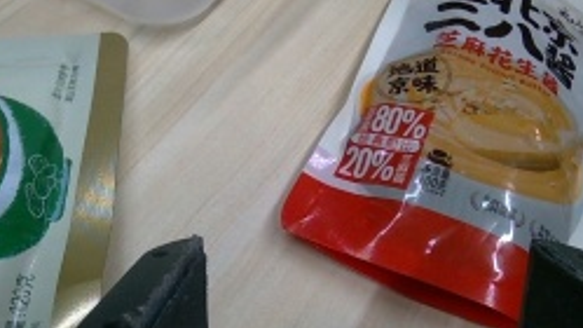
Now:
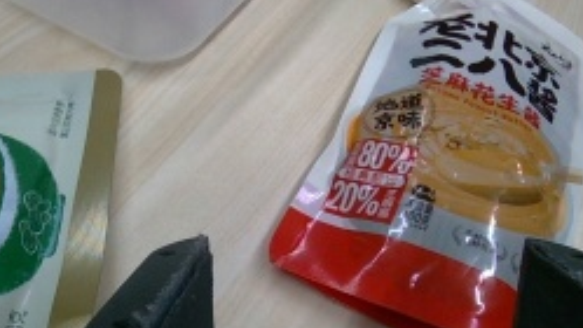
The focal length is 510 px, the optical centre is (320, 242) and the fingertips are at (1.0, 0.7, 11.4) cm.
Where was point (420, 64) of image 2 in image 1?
[434, 28]
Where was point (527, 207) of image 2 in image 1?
[546, 173]
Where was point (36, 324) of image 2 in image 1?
[44, 289]
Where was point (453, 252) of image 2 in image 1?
[470, 218]
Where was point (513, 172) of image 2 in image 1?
[532, 138]
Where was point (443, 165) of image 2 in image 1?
[460, 130]
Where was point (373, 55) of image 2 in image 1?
[386, 18]
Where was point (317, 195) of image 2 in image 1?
[330, 160]
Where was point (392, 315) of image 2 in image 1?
[408, 281]
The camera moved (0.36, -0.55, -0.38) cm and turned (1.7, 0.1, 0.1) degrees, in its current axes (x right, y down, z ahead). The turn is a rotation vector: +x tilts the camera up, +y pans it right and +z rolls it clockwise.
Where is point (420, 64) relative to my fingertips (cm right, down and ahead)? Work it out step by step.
In image 1: (434, 28)
Lens distortion: small
Without the rotation = (434, 28) rotated by (-1.7, -0.1, -0.1) degrees = (431, 45)
Shift in y = 45 - 64 = -19 px
Pixels from centre = 45 - 242 = -197 px
Depth = (focal length · move down - pixels from centre · move ahead) / shift = (510 · (-0.55) - (-197) · (-0.38)) / (-19) = (-280.5 - 74.86) / (-19) = -355.36 / (-19) = 18.7 cm
Right of the camera = (x - centre x) · depth / focal length = (420 - 320) · 18.7 / 510 = 3.7 cm
Down from the camera = (y - centre y) · depth / focal length = (64 - 242) · 18.7 / 510 = -6.5 cm
From the fingertips = (right, down, depth) - fingertips = (3.7, -6.5, 18.7) - (1.0, 0.7, 11.4) = (2.7, -7.2, 7.3) cm
If I closed now, would that point be between the fingertips? no
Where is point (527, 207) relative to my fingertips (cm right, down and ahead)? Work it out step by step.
In image 1: (546, 173)
Lens distortion: small
Without the rotation = (546, 173) rotated by (-1.7, -0.1, -0.1) degrees = (544, 188)
Shift in y = 188 - 207 = -19 px
Pixels from centre = 188 - 242 = -54 px
Depth = (focal length · move down - pixels from centre · move ahead) / shift = (510 · (-0.55) - (-54) · (-0.38)) / (-19) = (-280.5 - 20.52) / (-19) = -301.02 / (-19) = 15.8 cm
Right of the camera = (x - centre x) · depth / focal length = (527 - 320) · 15.8 / 510 = 6.4 cm
Down from the camera = (y - centre y) · depth / focal length = (207 - 242) · 15.8 / 510 = -1.1 cm
From the fingertips = (right, down, depth) - fingertips = (6.4, -1.1, 15.8) - (1.0, 0.7, 11.4) = (5.4, -1.8, 4.4) cm
If I closed now, would that point be between the fingertips? no
